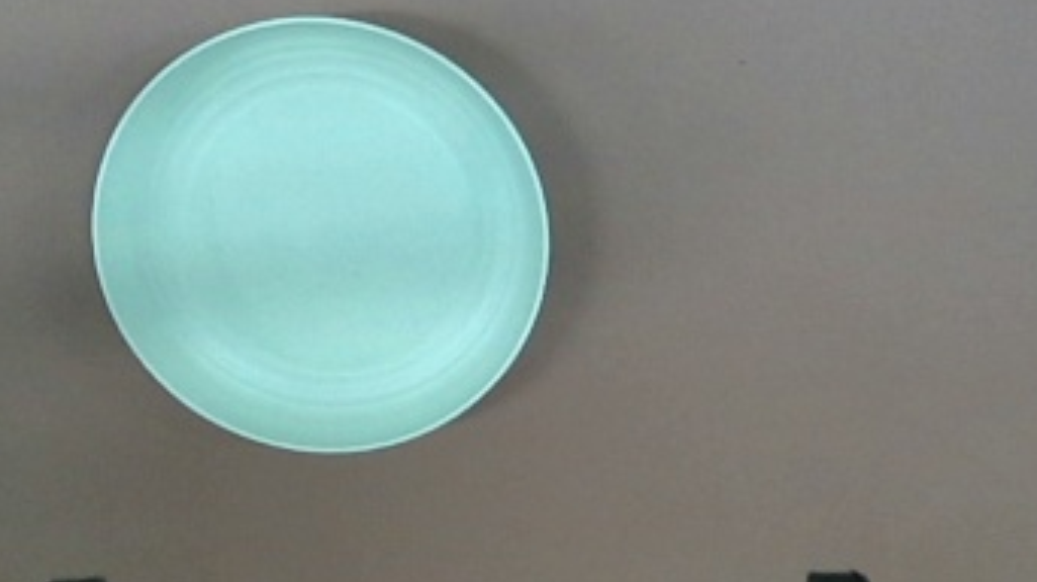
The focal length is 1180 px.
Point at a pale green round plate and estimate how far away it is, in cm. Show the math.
Location: (319, 207)
Edge pixels: (95, 234), (547, 234)
Size in the image = 547 − 95 = 452 px
Physical size ≈ 22.1 cm
Distance from the camera = focal length × physical size ÷ size in the image = 1180 × 22.1 ÷ 452 = 57.7 cm
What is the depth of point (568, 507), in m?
0.636
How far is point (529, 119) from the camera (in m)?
0.581
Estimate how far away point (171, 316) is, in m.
0.596
